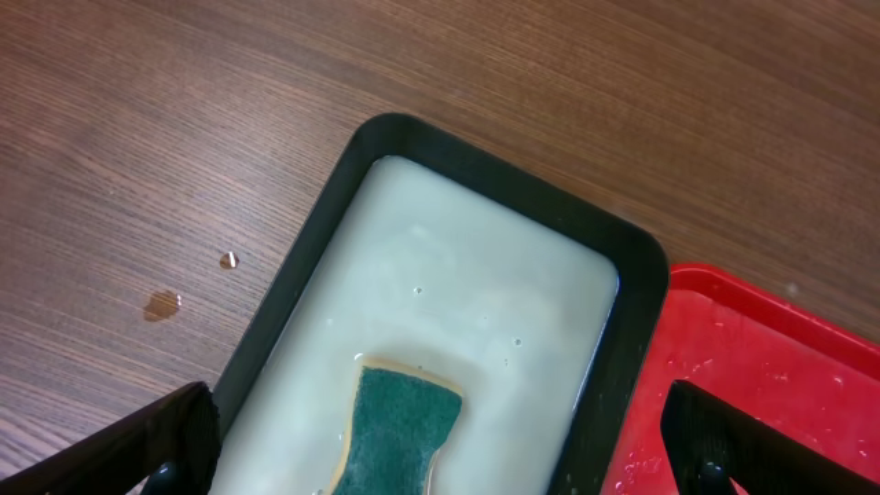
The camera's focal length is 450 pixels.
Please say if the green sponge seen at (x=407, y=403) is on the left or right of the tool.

Left

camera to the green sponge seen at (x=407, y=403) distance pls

About 246 millimeters

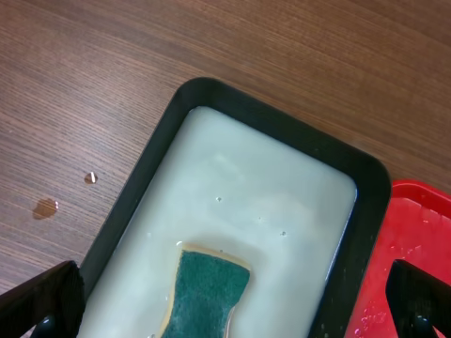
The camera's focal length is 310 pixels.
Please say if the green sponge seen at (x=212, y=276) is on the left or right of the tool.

Left

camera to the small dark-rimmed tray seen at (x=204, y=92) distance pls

About 254 millimeters

